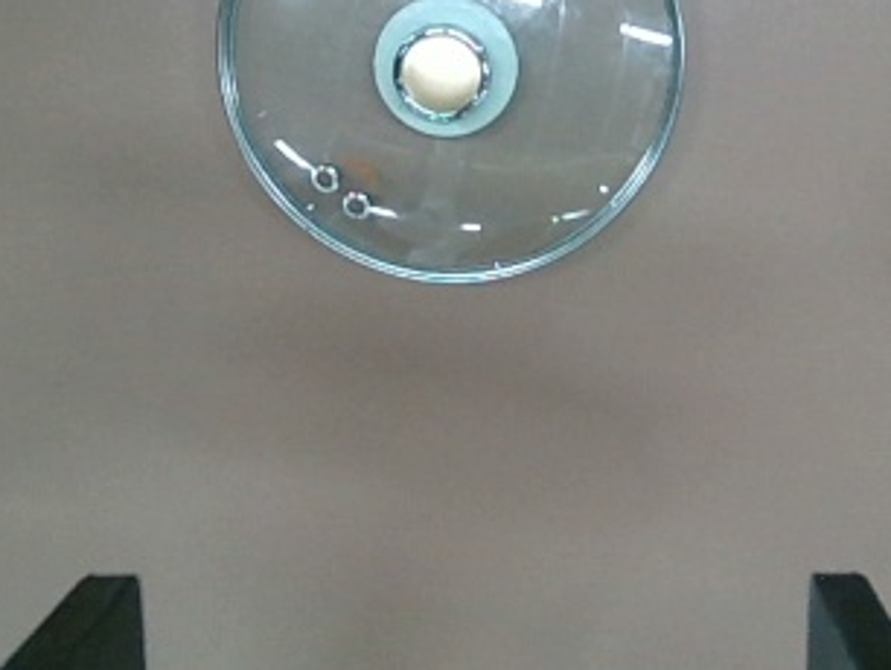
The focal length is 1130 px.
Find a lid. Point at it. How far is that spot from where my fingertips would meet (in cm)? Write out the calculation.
Where the fingertips would meet: pixel (479, 599), depth ≈ 16.4 cm
Lid: pixel (455, 36), depth ≈ 53.7 cm
Ahead = object depth - fingertip depth = 53.7 - 16.4 = 37.3 cm
Right of the fingertips ≈ -3.5 cm
Down from the fingertips ≈ -12.7 cm
Total distance = sqrt(ahead^2 + right^2 + down^2) = sqrt(37.3^2 + (-3.5)^2 + (-12.7)^2) = 39.6 cm
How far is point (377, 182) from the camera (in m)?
0.599
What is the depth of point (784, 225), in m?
0.607
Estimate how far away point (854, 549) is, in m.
0.645
